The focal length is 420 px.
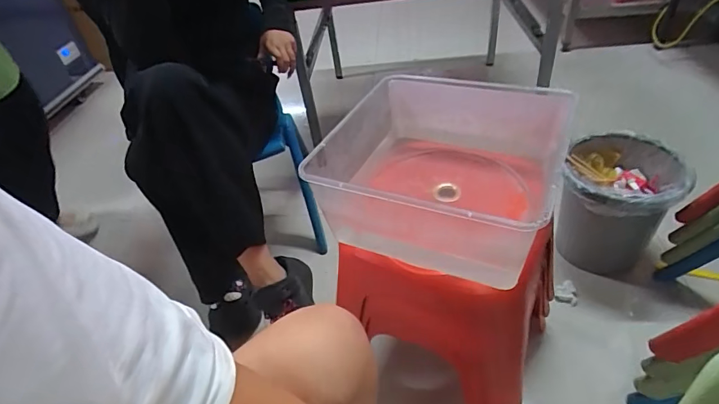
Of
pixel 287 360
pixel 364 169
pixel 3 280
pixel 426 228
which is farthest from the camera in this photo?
pixel 364 169

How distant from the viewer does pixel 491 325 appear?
557 mm

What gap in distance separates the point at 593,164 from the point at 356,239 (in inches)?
28.63

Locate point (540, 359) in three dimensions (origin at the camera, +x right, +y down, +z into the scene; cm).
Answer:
(39.7, 34.5, 92.9)

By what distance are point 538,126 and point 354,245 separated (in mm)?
334

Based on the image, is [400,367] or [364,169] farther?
[400,367]

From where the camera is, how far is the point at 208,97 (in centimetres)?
77.1

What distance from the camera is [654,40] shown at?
1.87m

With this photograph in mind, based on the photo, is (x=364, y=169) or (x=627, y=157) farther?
(x=627, y=157)

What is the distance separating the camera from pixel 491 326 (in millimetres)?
557

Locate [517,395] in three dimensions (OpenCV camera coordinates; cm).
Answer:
(22.6, 27.6, 60.7)

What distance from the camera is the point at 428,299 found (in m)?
0.60

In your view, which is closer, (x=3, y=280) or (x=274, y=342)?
(x=3, y=280)

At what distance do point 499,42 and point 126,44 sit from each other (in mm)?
1681

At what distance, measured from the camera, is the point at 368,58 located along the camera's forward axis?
2199 millimetres

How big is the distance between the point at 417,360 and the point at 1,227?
2.736 ft

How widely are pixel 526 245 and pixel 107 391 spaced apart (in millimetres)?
399

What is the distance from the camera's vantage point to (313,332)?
0.40m

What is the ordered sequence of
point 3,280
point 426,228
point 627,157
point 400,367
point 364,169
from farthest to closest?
1. point 627,157
2. point 400,367
3. point 364,169
4. point 426,228
5. point 3,280

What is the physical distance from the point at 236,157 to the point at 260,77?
0.38 metres

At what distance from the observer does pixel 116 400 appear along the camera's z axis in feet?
0.80

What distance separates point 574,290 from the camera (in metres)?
1.00

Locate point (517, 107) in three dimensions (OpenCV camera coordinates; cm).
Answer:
(24.3, -14.5, 65.2)
